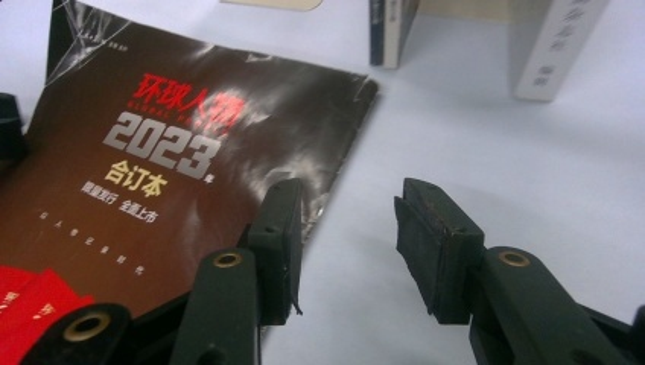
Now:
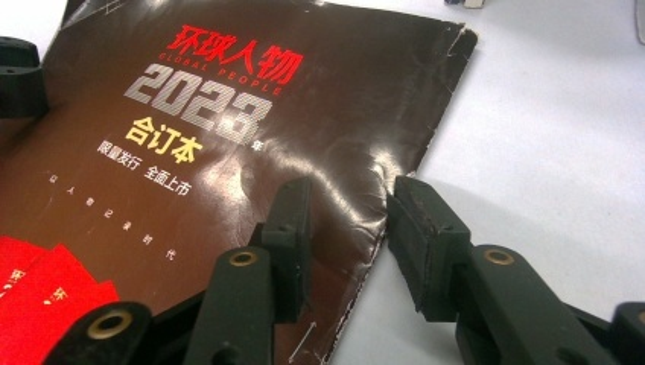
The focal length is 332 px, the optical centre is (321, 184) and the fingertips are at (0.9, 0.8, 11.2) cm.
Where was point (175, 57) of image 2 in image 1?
[142, 105]
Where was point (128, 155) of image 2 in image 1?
[107, 193]
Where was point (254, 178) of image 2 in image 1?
[207, 206]
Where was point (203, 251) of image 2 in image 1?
[166, 266]
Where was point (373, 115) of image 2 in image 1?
[298, 149]
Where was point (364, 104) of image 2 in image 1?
[291, 141]
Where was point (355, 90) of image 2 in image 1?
[284, 131]
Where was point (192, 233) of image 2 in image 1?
[157, 252]
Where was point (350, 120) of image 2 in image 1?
[281, 155]
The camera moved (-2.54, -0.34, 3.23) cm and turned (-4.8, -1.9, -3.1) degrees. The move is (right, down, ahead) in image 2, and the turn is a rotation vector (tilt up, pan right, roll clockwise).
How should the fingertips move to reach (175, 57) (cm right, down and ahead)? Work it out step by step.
In image 1: (142, 105)
Lens distortion: small
Corrected for the turn = (142, 105) rotated by (4.8, 1.9, 3.1) degrees = (157, 67)
Parallax in x = 157 - 175 = -18 px
Pixels from centre = 157 - 321 = -164 px
Depth = (focal length * move right - pixels from centre * move ahead) / parallax = (332 * (-2.54) - (-164) * 3.23) / (-18) = (-843.28 - (-529.72)) / (-18) = -313.56 / (-18) = 17.4 cm
Right of the camera ~ -7.7 cm
Down from the camera ~ -6.8 cm
From the fingertips = (right, down, depth) - fingertips = (-7.7, -6.8, 17.4) - (0.9, 0.8, 11.2) = (-8.6, -7.6, 6.2) cm
Between the fingers? no
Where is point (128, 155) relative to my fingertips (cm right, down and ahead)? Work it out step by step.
In image 1: (107, 193)
Lens distortion: small, but the shift is too small to rely on once the turn is undone
Depth ~ 15.1 cm
Right of the camera = (x - centre x) * depth / focal length = (128 - 321) * 15.1 / 332 = -8.8 cm
Down from the camera = (y - centre y) * depth / focal length = (155 - 184) * 15.1 / 332 = -1.3 cm
From the fingertips = (right, down, depth) - fingertips = (-8.8, -1.3, 15.1) - (0.9, 0.8, 11.2) = (-9.7, -2.1, 3.9) cm
Between the fingers? no
